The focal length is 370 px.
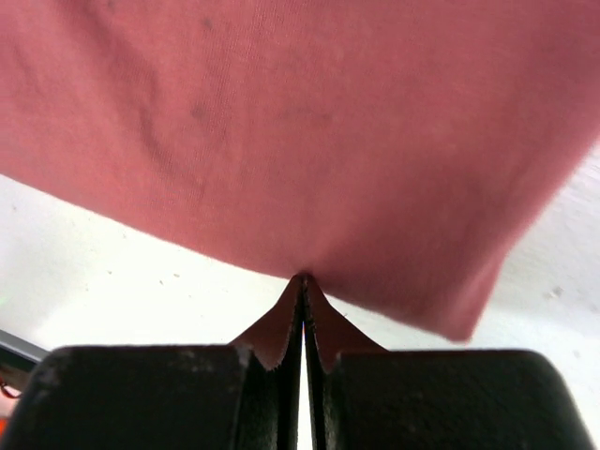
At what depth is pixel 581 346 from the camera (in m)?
0.14

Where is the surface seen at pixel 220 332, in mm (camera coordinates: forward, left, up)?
(215, 51, -59)

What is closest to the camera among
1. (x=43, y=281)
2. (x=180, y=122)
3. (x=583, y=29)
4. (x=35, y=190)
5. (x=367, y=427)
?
(x=367, y=427)

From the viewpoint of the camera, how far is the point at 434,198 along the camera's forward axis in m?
0.11

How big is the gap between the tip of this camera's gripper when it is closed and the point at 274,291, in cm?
3.4

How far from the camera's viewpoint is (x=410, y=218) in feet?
0.37

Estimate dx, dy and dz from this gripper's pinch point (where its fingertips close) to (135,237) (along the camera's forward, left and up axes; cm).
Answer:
(3.6, 8.6, 1.4)

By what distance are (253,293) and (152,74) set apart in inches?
4.27

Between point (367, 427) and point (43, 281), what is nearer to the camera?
point (367, 427)

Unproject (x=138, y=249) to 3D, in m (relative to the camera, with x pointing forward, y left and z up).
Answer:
(0.191, 0.088, -0.010)

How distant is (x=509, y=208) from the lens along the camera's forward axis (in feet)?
0.34

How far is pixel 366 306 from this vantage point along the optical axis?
0.466ft

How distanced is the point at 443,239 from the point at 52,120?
14.8 centimetres

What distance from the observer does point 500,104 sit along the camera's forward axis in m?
0.09

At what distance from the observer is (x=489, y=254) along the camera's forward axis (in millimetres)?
113

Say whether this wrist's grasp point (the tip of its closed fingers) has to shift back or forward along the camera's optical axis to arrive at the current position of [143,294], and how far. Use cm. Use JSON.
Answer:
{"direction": "forward", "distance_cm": 6.7}

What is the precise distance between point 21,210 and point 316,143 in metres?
0.19

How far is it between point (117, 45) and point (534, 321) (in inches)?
6.90

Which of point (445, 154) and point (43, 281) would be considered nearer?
point (445, 154)

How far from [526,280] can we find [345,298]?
66mm

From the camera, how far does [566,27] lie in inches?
3.02

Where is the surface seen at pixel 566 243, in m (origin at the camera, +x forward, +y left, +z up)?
(0.118, -0.084, -0.004)

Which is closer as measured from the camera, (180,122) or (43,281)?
(180,122)

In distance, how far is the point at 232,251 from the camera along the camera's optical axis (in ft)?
0.50

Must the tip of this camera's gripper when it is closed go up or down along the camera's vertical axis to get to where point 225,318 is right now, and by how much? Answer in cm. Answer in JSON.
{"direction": "down", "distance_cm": 3.1}

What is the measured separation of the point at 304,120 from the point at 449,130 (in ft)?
0.13

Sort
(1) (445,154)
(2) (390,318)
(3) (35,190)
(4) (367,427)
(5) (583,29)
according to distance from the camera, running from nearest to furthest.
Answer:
1. (4) (367,427)
2. (5) (583,29)
3. (1) (445,154)
4. (2) (390,318)
5. (3) (35,190)
